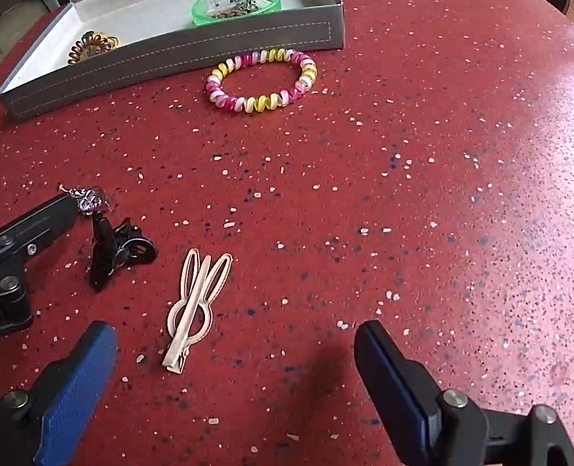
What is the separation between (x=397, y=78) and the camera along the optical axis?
213 mm

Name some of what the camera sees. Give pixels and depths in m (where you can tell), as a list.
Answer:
- pink-yellow coil bracelet (261, 79)
- grey tray (186, 55): 0.223 m
- gold coil hair tie (90, 45)
- silver heart charm (90, 198): 0.177 m
- red speckled table (446, 214): 0.159 m
- green bangle (238, 3)

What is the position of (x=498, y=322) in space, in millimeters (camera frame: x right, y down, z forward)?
(92, 37, 130)

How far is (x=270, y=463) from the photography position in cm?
11.2

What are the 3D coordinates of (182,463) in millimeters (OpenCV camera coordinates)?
(-37, 90, 112)

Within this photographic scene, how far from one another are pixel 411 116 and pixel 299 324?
136 millimetres

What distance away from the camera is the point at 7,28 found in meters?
0.655

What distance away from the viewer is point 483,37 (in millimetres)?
240

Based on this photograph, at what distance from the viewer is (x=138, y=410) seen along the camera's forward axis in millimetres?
124

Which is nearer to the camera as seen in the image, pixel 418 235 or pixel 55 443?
pixel 55 443

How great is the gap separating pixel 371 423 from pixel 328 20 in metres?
0.235

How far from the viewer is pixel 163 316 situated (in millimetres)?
145

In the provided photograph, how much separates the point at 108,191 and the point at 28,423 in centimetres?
15.3

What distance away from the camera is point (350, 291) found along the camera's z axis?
145 millimetres

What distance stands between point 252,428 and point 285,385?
2.1 cm

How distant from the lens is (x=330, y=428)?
117 mm

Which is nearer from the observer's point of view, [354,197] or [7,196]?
[354,197]

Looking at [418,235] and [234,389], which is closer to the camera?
[234,389]
